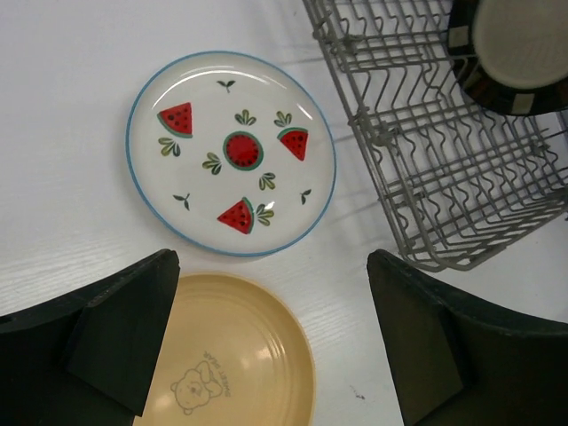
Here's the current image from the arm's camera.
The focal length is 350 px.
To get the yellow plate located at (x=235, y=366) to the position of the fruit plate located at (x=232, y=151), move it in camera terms 8 mm left, 198 mm up and 34 mm forward.
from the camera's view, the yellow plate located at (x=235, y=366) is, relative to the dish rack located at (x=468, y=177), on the left.
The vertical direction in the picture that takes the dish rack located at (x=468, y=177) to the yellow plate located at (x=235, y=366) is down.
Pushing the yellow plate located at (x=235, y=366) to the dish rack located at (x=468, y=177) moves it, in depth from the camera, farther
